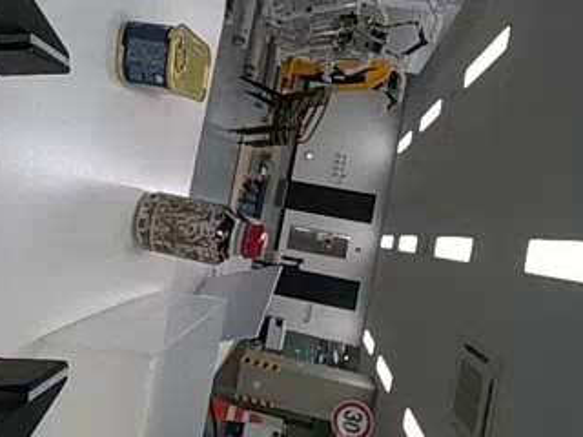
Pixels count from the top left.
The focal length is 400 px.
distance camera the can located at (163, 59)
[meters] -> 0.31
Estimate the distance that separates the bin located at (112, 370) and the can located at (163, 59). [meters] -> 0.24
Which is the more faraway one, pixel (239, 62) or the bin located at (112, 370)? -> pixel (239, 62)
In three-dimensional space, how far apart are pixel (370, 19) and pixel (245, 90) (meters)? -> 1.44
Who's farther from the camera here, pixel (527, 62) or pixel (565, 55)? -> pixel (527, 62)
Estimate the camera's range to pixel (370, 19). [meters] -> 3.55
I'd like to know which is nearer the camera: pixel (503, 377) or pixel (50, 230). -> pixel (50, 230)
please estimate depth for pixel (245, 90)
[meters] -> 4.24
